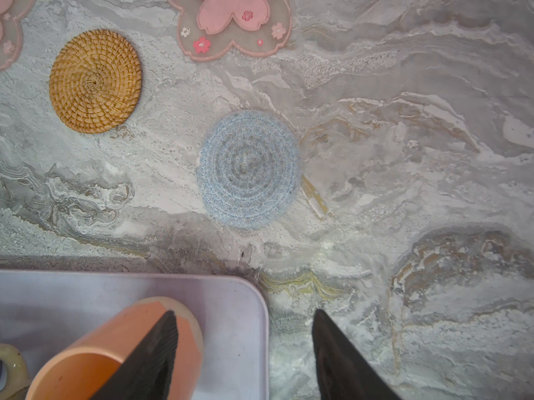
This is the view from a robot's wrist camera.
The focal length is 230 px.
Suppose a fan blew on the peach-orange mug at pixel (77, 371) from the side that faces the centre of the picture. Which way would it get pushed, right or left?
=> left
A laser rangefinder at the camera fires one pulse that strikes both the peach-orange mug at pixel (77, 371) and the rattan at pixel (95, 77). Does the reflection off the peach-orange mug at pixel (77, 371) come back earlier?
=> yes
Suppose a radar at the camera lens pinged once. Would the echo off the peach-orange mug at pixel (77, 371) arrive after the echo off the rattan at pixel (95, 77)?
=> no
